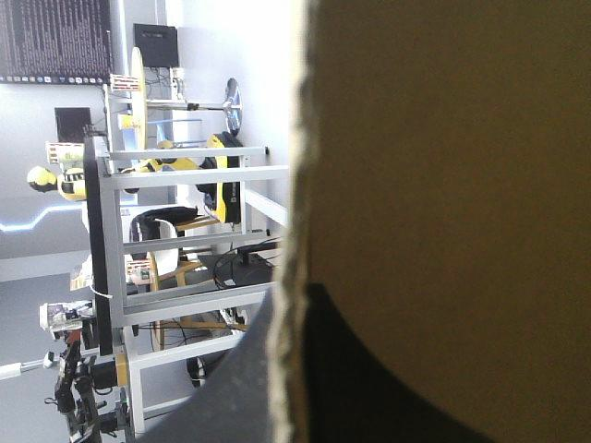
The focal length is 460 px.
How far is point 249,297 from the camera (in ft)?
7.410

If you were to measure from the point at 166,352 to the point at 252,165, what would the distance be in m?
1.761

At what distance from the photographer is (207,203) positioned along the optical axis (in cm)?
437.5

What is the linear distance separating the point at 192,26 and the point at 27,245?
3.088 m

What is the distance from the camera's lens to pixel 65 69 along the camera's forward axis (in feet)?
17.594

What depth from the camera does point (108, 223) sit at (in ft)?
6.251

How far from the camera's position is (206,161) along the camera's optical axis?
12.206ft

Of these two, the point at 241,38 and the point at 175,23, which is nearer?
the point at 241,38

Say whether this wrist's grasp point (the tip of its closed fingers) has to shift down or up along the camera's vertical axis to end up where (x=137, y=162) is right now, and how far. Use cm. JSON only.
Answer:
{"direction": "up", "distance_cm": 30.8}

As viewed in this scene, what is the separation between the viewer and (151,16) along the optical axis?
18.466 ft

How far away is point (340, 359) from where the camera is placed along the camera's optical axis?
0.265 ft

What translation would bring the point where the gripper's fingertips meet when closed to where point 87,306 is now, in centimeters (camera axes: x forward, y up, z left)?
(180.2, -42.1, 85.5)

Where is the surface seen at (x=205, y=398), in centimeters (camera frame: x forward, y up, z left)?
(7.0, -3.0, 1.3)

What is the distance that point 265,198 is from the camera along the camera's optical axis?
3.085m

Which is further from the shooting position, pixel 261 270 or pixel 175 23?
pixel 175 23

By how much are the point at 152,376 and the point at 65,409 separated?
68.2 centimetres

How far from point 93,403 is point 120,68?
14.719ft

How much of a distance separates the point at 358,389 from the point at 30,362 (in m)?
2.512

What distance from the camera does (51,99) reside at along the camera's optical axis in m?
5.288

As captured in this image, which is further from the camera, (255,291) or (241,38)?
(241,38)

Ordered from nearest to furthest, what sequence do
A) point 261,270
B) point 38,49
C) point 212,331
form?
point 261,270 < point 212,331 < point 38,49

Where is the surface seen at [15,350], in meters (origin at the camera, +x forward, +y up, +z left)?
(3.797, -1.250, 2.275)

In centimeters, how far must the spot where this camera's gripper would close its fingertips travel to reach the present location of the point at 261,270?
259.7

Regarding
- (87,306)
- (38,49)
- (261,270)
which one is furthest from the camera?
(38,49)

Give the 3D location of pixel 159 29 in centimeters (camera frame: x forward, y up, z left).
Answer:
(554.1, 204.8, 159.5)

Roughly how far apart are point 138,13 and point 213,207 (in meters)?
2.901

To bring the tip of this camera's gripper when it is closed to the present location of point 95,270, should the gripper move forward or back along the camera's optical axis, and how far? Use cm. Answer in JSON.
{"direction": "forward", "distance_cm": 173.6}
